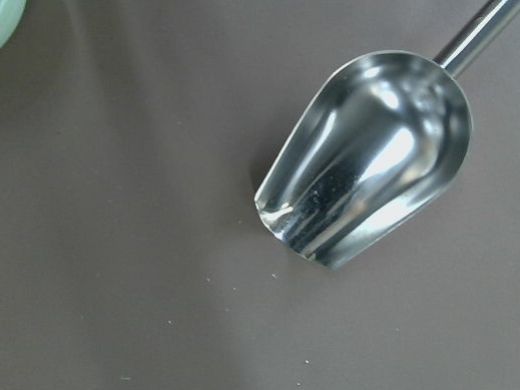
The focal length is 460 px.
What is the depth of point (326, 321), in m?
0.313
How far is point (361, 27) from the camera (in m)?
0.313
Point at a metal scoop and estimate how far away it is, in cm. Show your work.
Location: (376, 148)
Endpoints: (362, 56), (471, 129)
Size in the image = √((471 - 362)² + (129 - 56)²) = 131 px
Real size ≈ 7.7 cm
Depth = focal length × real size / size in the image = 460 × 7.7 / 131 = 27.0 cm
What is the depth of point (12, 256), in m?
0.300
